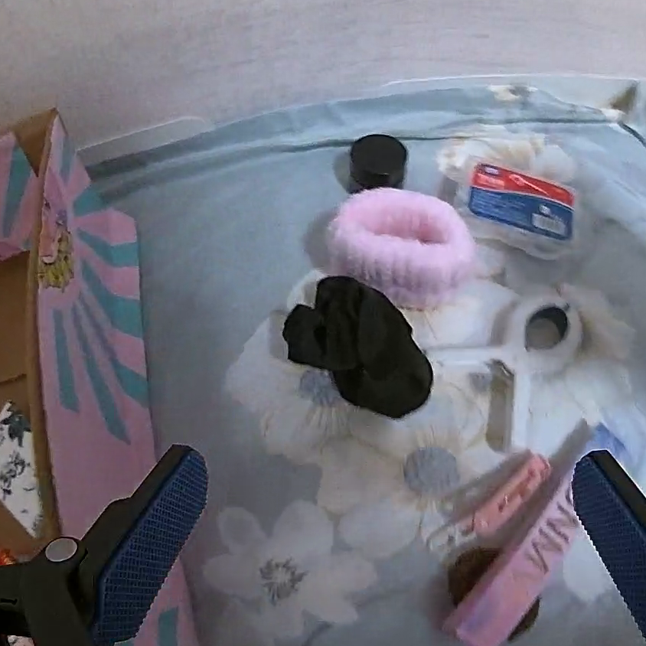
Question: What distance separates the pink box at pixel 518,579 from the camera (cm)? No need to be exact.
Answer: The pink box at pixel 518,579 sits about 20 centimetres away.

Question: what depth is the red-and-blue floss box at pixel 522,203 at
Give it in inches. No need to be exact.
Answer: Roughly 11 inches.

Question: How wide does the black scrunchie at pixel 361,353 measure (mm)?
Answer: That'd be about 47 millimetres.

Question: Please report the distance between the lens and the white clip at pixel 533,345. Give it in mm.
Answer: Approximately 258 millimetres.

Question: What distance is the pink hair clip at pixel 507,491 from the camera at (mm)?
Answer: Estimated at 220 millimetres.

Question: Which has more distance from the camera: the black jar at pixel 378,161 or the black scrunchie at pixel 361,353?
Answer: The black jar is more distant.

